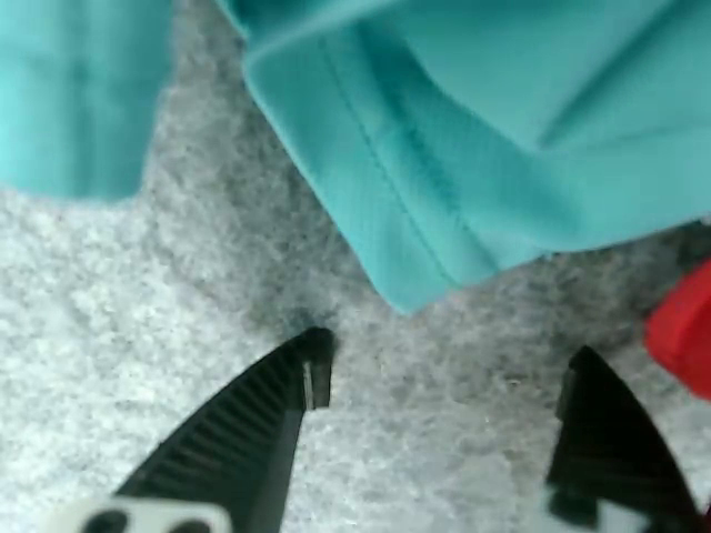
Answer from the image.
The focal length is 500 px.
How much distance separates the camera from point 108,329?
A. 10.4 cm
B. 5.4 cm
A. 10.4 cm
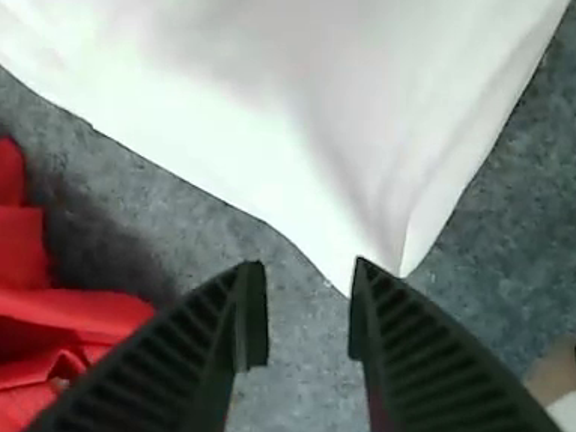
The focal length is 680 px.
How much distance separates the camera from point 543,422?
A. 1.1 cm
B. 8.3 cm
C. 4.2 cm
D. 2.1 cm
B. 8.3 cm
